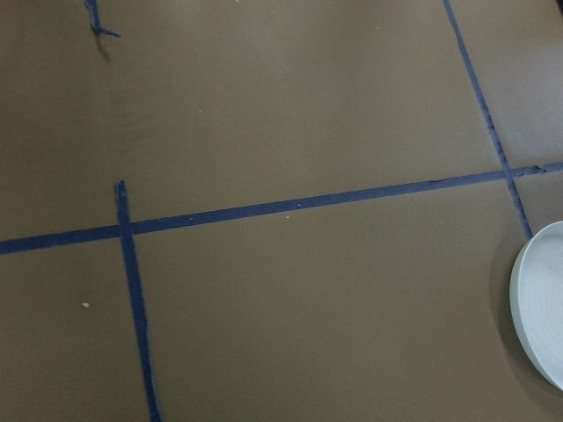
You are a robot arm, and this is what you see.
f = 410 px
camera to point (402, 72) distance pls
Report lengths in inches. 17.7 in, roughly.
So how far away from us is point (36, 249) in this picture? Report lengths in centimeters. Its depth is about 29.9 cm.
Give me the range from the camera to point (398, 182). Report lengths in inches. 16.2 in or so.
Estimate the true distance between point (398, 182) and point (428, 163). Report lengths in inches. That's roughly 1.8 in.
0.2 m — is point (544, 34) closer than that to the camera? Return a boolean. false
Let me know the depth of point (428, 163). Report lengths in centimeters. Its depth is about 42.8 cm.
